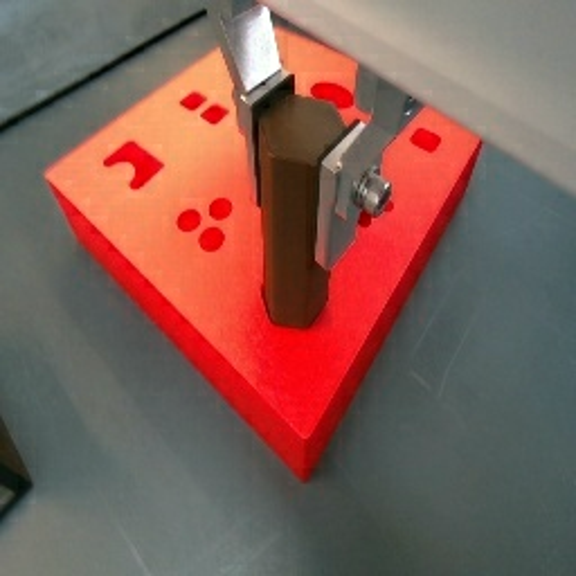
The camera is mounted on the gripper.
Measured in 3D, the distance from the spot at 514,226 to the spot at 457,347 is 10.8 cm.
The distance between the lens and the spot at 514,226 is 27.7 cm.
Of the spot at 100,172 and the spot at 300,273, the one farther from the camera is the spot at 100,172.
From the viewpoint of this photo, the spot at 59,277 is 26.8 cm away.
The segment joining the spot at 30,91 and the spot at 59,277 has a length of 20.7 cm.
